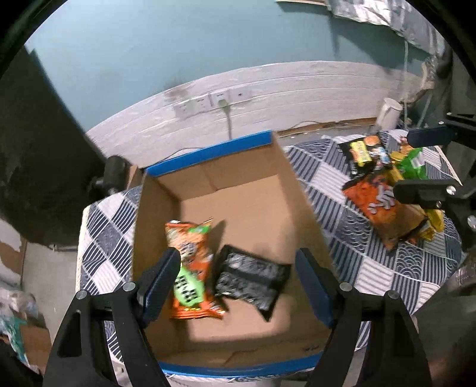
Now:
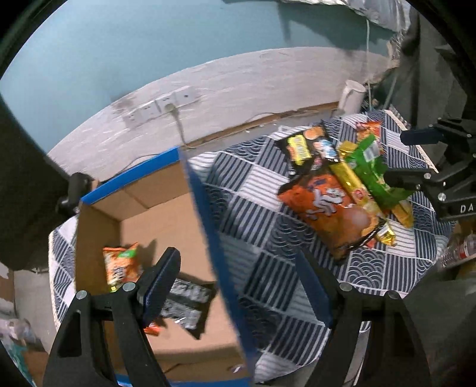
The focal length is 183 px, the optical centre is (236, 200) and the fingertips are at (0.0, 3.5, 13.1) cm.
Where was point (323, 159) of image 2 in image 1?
[380, 163]
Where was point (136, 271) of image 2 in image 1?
[205, 249]
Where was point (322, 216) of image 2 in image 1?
[381, 209]
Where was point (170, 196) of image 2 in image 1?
[243, 181]
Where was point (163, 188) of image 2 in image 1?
[241, 170]
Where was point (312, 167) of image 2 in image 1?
[375, 168]
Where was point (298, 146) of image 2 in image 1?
[359, 150]
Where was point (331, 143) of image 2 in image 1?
[385, 151]
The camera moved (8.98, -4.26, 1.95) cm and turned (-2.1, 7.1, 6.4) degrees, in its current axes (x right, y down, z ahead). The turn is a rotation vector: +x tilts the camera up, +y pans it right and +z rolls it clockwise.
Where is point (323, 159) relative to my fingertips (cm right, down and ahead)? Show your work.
Match in image 1: (380, 163)
Lens distortion: too large to triangulate
Depth by eye ≈ 28.4 cm
Right of the camera ≈ 15.0 cm
Down from the camera ≈ -7.1 cm
From the fingertips = (right, down, depth) - fingertips = (15.0, -7.1, 28.4) - (0.0, 3.5, 13.1) = (15.0, -10.6, 15.3) cm
Is that point where the fingertips would close? no
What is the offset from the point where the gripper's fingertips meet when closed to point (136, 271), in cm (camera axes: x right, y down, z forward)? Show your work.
Match in image 1: (205, 249)
Lens distortion: too large to triangulate
Depth by eye ≈ 24.4 cm
Right of the camera ≈ -15.9 cm
Down from the camera ≈ 11.3 cm
From the fingertips = (right, down, depth) - fingertips = (-15.9, 11.3, 24.4) - (0.0, 3.5, 13.1) = (-15.9, 7.8, 11.3) cm
Is that point where the fingertips would close? no
